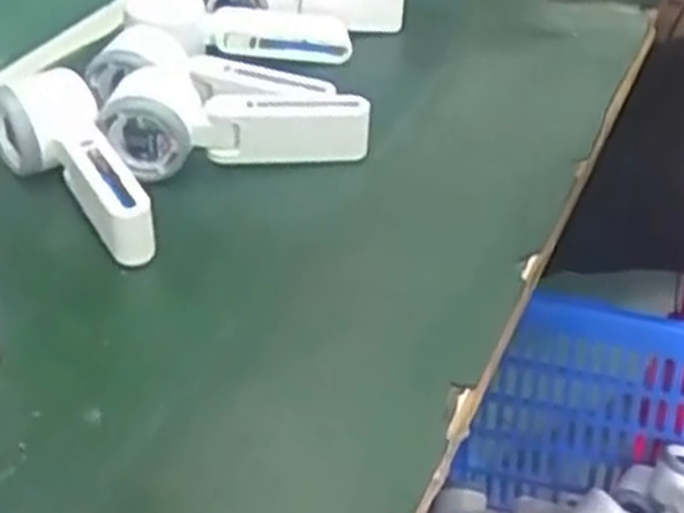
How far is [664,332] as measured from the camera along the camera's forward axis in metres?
1.027

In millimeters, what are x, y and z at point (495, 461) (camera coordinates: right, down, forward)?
(186, 246, 1238)

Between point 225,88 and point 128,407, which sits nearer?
point 128,407

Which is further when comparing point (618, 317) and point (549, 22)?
point (618, 317)

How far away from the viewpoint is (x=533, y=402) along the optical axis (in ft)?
3.831

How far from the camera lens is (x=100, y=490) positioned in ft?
1.562

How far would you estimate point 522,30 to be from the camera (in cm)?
82.4

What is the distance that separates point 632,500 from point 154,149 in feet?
2.341

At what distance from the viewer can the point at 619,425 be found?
1.143 m

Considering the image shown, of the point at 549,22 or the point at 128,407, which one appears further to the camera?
the point at 549,22

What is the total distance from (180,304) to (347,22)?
0.336 meters

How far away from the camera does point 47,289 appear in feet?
1.937

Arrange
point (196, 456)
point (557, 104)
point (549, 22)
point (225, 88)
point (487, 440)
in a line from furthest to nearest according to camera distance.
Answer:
point (487, 440)
point (549, 22)
point (557, 104)
point (225, 88)
point (196, 456)

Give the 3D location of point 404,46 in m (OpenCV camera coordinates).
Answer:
(0.050, -0.170, 0.821)

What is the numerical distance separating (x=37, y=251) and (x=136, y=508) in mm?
206

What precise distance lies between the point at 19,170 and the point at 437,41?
0.346 meters

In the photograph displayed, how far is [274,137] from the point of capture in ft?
2.187

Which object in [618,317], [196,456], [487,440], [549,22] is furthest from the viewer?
[487,440]

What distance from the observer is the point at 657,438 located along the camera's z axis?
1.119 metres

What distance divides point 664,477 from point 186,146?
68.3cm

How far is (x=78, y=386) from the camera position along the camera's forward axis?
527mm

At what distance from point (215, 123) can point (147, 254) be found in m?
0.105

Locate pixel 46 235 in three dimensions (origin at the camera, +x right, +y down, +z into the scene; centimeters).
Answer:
(-17.4, -1.3, 63.1)
